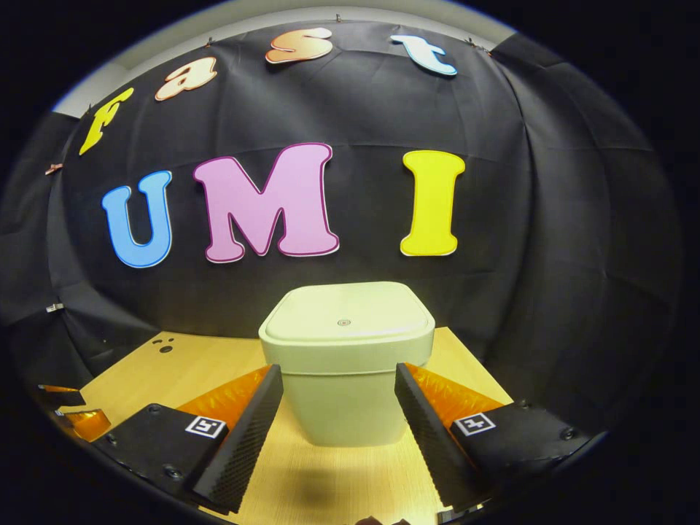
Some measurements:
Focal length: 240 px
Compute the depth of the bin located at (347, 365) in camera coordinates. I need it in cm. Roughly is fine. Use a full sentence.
The bin located at (347, 365) is at a depth of 21 cm.

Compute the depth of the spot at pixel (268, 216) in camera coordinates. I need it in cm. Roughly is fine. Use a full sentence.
The spot at pixel (268, 216) is at a depth of 53 cm.

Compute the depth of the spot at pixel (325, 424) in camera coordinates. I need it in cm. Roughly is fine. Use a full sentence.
The spot at pixel (325, 424) is at a depth of 24 cm.

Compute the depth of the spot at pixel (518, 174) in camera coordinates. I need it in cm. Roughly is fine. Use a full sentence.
The spot at pixel (518, 174) is at a depth of 51 cm.

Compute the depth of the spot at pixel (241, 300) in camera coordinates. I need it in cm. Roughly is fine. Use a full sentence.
The spot at pixel (241, 300) is at a depth of 61 cm.

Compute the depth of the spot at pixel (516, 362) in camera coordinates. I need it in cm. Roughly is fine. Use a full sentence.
The spot at pixel (516, 362) is at a depth of 56 cm.

